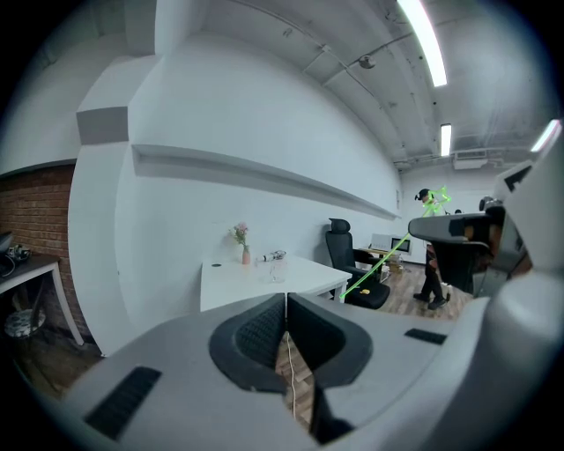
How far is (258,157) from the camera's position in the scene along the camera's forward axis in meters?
0.91

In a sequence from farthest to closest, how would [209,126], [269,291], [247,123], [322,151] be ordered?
[322,151] → [247,123] → [209,126] → [269,291]

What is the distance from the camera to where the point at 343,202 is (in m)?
1.76

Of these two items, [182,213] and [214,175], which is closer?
[182,213]

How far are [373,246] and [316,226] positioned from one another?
45.42 inches

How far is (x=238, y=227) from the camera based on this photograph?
87.6cm

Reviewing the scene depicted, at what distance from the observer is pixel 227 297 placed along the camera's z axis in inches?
18.21

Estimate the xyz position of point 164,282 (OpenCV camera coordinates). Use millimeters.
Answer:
(-827, 398, 696)

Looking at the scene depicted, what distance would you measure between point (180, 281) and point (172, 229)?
0.37m

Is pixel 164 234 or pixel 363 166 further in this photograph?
pixel 363 166

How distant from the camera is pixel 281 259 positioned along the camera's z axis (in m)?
1.10

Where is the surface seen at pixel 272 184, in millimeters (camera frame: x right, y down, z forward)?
(-98, -365, 1161)

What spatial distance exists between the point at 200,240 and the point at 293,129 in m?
1.24

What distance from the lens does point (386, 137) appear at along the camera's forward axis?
230.2cm

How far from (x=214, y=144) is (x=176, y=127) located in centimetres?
28.4

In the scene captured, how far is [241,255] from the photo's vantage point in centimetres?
100.8

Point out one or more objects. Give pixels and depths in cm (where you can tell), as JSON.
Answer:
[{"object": "cup", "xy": [277, 270], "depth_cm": 64.1}, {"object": "star stick", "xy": [385, 255]}]

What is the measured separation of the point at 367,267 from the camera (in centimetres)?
218.4
